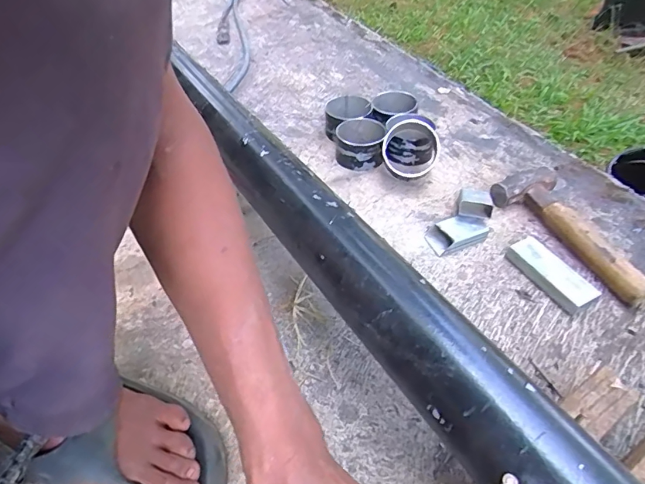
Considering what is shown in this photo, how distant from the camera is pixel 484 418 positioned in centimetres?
27.5

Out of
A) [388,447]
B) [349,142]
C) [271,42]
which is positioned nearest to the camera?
[388,447]

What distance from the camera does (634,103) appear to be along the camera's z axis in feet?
4.952

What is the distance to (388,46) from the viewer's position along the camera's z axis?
0.944 m

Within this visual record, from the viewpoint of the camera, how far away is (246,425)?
24.2 cm

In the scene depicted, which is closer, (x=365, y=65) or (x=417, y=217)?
(x=417, y=217)

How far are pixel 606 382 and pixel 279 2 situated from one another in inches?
45.29

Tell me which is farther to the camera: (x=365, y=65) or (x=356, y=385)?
(x=365, y=65)

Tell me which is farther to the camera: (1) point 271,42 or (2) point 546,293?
(1) point 271,42

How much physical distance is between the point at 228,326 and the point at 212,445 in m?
0.164

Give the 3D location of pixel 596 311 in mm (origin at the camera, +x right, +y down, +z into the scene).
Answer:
(286, 72, 470)

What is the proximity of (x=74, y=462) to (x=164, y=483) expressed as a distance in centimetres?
6.6

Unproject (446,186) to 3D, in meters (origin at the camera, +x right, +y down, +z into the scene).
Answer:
(0.170, -0.077, 0.621)

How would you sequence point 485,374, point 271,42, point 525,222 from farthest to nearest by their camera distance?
point 271,42 → point 525,222 → point 485,374

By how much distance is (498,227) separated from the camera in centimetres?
56.3

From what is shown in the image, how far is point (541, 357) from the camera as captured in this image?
43.9cm

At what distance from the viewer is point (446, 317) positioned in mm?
332

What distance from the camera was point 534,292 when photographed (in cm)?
49.2

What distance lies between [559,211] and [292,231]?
32.7 centimetres

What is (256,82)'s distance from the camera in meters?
0.876

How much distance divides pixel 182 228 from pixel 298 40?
84.8 centimetres

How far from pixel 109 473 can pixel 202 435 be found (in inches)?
2.84

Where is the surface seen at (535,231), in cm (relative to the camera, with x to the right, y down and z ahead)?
(26.3, -1.3, 55.6)
